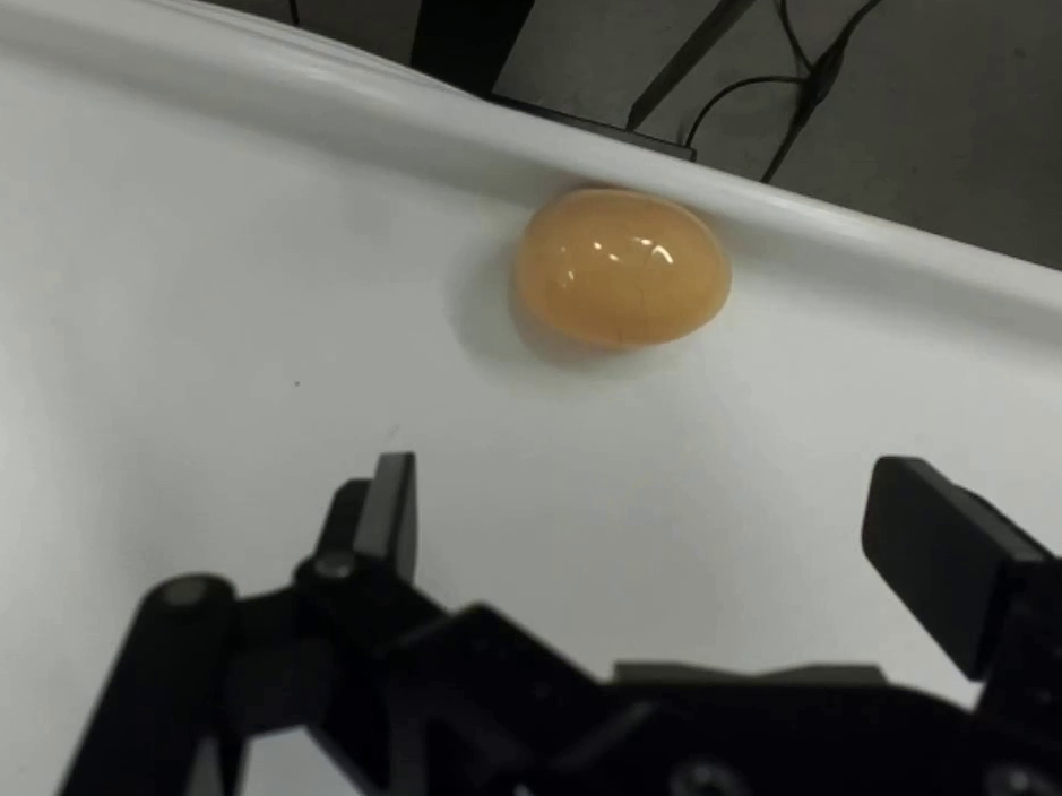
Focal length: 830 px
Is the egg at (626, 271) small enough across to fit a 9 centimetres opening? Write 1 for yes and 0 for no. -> 1
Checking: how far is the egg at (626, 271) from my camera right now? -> 9.6 inches
